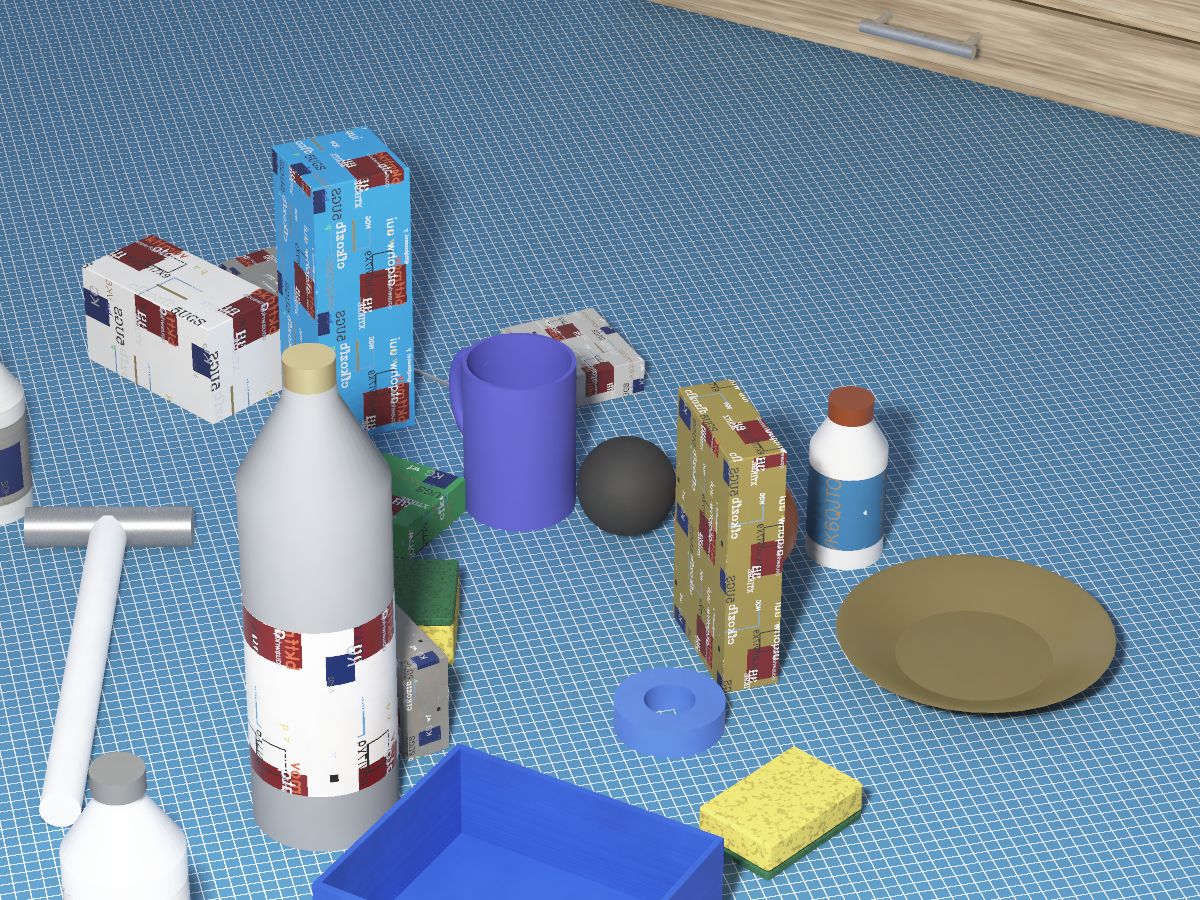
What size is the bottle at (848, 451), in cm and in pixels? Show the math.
Real size ~ 12.4 cm
Edges: (842, 569), (852, 386)
Apparent size = sqrt((852 - 842)**2 + (569 - 386)**2) = 183 px
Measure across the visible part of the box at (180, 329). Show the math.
Real size ~ 9.9 cm
Edges: (150, 390), (213, 265)
Apparent size = sqrt((213 - 150)**2 + (390 - 265)**2) = 140 px
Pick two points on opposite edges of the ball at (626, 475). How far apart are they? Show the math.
Real size ~ 6.5 cm
Edges: (626, 436), (626, 535)
Apparent size = 535 - 436 = 99 px
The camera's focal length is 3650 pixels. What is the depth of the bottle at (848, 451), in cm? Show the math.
Depth = focal length * real size / apparent size = 3650 * 12.4 / 183 = 247.3 cm
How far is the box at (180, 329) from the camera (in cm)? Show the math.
Depth = focal length * real size / apparent size = 3650 * 9.9 / 140 = 258.1 cm
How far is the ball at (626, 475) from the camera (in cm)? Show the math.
Depth = focal length * real size / apparent size = 3650 * 6.5 / 99 = 239.6 cm
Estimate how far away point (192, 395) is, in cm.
255.6
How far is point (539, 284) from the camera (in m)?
2.729
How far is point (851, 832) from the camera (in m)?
2.163
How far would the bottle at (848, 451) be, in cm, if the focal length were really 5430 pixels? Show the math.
Depth = focal length * real size / apparent size = 5430 * 12.4 / 183 = 367.9 cm
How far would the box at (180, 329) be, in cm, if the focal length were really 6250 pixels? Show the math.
Depth = focal length * real size / apparent size = 6250 * 9.9 / 140 = 442.0 cm
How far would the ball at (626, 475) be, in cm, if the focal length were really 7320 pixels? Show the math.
Depth = focal length * real size / apparent size = 7320 * 6.5 / 99 = 480.6 cm
